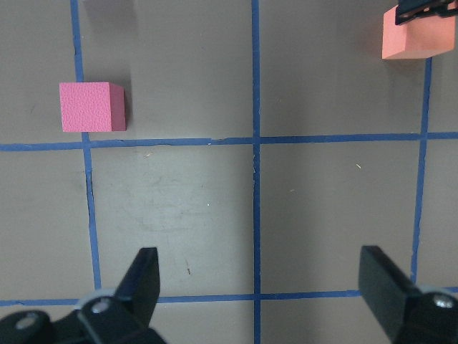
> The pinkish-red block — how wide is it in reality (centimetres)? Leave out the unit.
7.8
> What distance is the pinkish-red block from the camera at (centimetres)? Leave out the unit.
40.5
